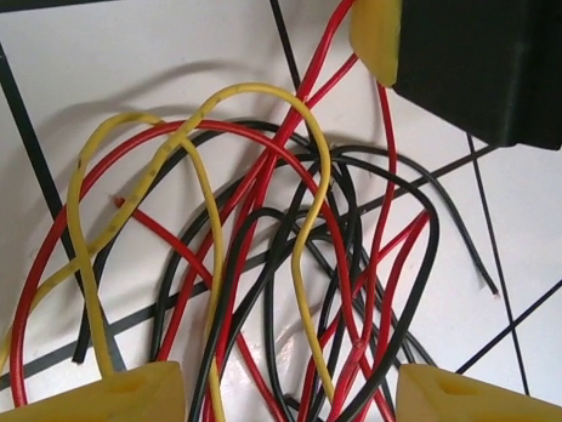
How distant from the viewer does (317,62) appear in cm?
18.8

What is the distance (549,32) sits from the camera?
114 mm

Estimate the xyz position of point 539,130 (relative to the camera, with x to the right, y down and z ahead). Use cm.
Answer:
(6.6, -2.1, 12.2)

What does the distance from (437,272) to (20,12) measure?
20.1 centimetres

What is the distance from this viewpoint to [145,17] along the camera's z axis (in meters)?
0.157

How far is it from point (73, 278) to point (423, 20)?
125 millimetres

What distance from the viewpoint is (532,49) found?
11.4cm

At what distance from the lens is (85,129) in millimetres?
147

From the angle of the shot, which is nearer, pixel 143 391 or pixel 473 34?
pixel 143 391

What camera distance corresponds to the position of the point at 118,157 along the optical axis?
14.8 cm

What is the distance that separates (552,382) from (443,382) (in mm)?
266

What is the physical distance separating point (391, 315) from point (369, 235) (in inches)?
1.41

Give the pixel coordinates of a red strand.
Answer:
(318, 61)

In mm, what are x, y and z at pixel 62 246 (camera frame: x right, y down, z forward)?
(-65, 11, 142)

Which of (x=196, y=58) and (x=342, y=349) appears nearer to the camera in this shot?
(x=196, y=58)

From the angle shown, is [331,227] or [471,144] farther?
[471,144]

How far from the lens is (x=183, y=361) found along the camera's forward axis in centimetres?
16.3

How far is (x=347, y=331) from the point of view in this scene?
203 mm
